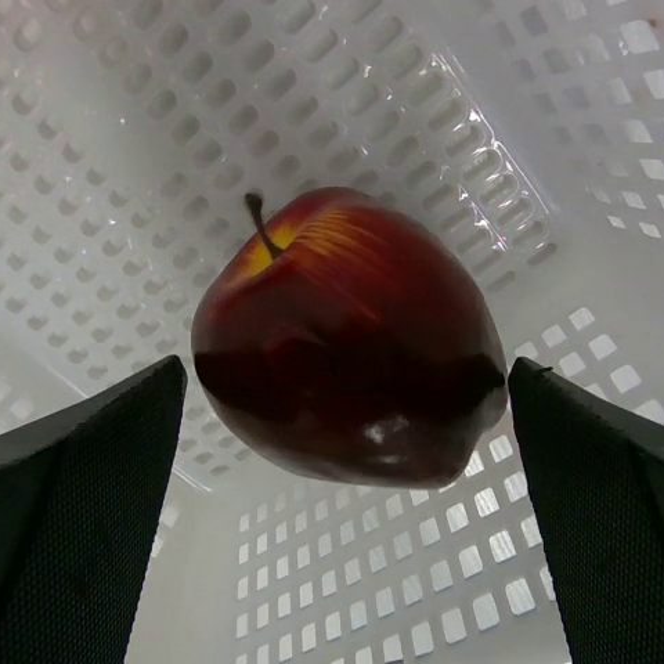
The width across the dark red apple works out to 3 in.
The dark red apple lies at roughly 5 in from the camera.
